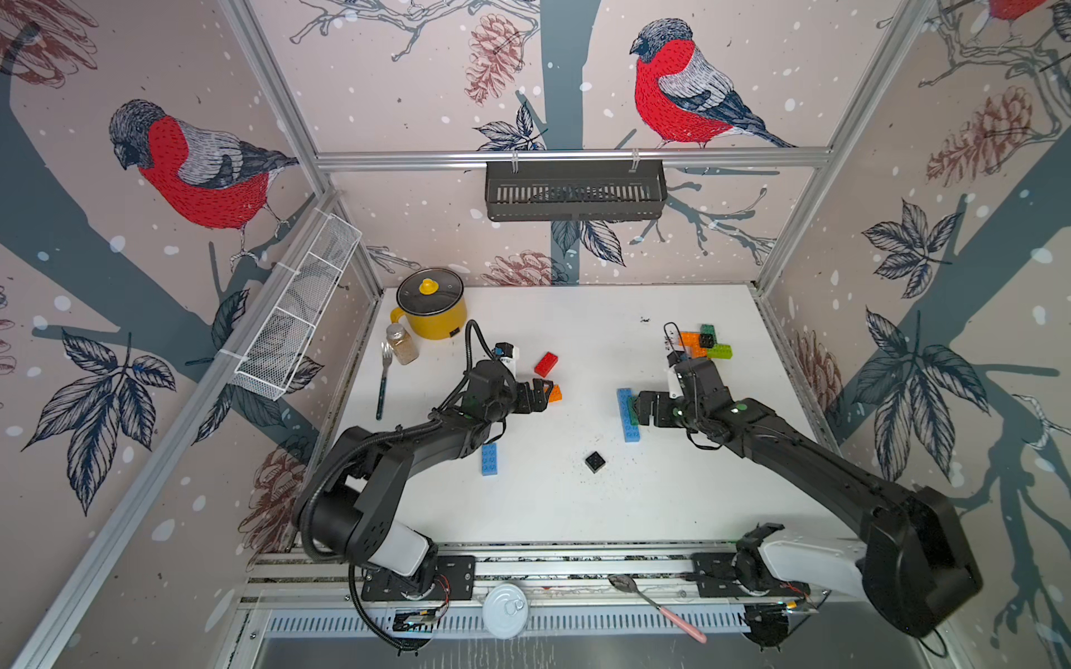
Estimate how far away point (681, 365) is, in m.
0.713
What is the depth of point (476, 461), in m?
0.890
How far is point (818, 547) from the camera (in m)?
0.554
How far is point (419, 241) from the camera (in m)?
1.147
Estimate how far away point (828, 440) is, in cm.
97.6
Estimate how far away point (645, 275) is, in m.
1.254
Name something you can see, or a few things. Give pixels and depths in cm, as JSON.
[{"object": "black small lego brick", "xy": [594, 461], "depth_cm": 87.0}, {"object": "blue lego brick", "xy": [622, 394], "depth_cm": 97.7}, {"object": "lime green lego brick", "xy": [719, 351], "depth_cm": 103.3}, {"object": "small glass jar", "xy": [404, 350], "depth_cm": 102.0}, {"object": "yellow pot with lid", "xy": [430, 302], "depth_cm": 111.1}, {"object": "teal handled spoon", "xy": [386, 352], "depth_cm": 107.4}]
